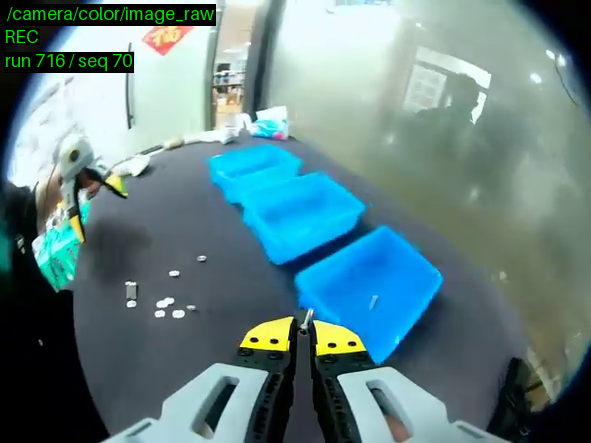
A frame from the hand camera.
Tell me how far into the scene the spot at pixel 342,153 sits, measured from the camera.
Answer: The depth is 20.5 in.
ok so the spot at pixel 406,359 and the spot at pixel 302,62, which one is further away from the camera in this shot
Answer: The spot at pixel 302,62 is the more distant one.
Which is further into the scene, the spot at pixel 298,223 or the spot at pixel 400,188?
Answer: The spot at pixel 400,188 is further.
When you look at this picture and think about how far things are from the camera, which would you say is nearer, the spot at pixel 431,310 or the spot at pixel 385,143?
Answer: The spot at pixel 431,310 is closer.
